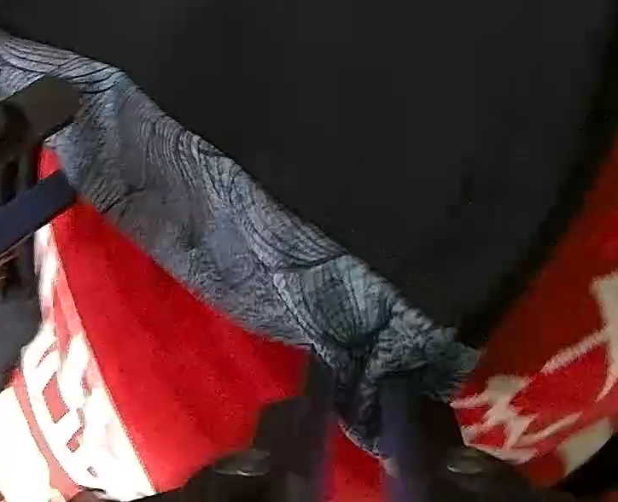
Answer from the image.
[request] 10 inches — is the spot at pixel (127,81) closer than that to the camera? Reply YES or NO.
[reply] YES
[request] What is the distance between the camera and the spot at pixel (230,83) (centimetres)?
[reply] The spot at pixel (230,83) sits about 13.9 centimetres away.
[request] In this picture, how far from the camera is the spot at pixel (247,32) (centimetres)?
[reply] Maybe 13.3 centimetres.
